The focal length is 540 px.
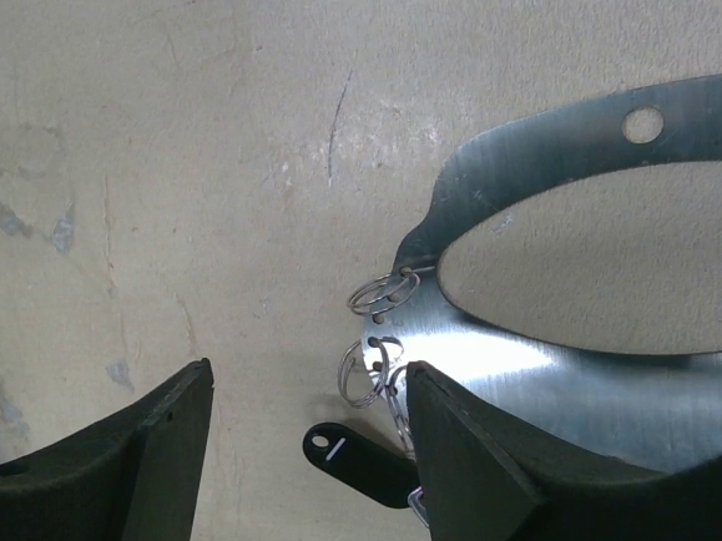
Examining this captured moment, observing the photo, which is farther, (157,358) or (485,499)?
(157,358)

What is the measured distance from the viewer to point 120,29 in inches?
7.48

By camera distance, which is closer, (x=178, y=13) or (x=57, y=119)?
(x=178, y=13)

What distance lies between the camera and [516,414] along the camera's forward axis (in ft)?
0.571

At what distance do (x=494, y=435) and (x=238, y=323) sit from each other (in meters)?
0.133

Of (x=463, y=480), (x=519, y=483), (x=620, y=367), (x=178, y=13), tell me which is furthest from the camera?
(x=178, y=13)

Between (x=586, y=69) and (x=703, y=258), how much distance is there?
0.184 feet

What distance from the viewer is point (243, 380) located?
21.5 centimetres

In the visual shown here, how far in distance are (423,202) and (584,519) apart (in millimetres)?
124

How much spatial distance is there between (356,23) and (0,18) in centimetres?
16.0

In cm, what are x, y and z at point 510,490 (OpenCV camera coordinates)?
(1.9, 2.8, 7.1)

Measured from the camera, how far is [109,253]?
225mm

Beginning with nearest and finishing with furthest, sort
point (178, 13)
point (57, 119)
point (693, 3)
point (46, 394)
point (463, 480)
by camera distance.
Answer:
point (463, 480) < point (693, 3) < point (178, 13) < point (57, 119) < point (46, 394)

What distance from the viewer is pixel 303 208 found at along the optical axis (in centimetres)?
18.2

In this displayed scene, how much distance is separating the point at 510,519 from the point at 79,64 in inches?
8.51

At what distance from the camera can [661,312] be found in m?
0.150

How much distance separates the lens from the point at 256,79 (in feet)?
0.575

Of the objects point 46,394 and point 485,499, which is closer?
point 485,499

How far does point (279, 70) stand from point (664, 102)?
0.107 meters

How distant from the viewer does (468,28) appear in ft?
0.484

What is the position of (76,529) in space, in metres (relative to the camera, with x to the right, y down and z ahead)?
(-0.032, 0.029, 0.058)

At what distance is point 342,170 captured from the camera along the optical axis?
0.173 metres

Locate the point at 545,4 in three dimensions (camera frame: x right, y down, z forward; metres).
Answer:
(0.046, -0.067, 0.140)
